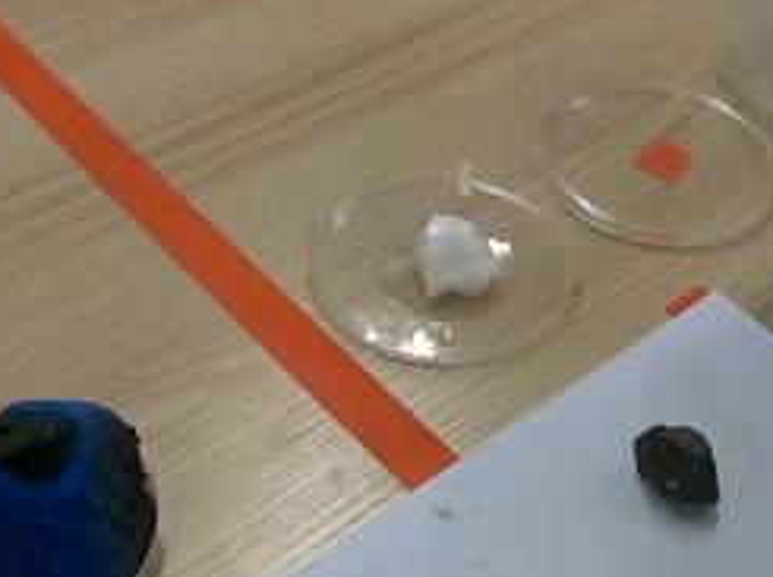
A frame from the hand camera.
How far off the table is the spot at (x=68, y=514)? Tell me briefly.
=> Its height is 21.4 centimetres.
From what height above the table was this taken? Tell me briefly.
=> The camera is at 29.8 centimetres.
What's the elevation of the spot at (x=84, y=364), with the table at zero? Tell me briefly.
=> It's 0.0 centimetres up.
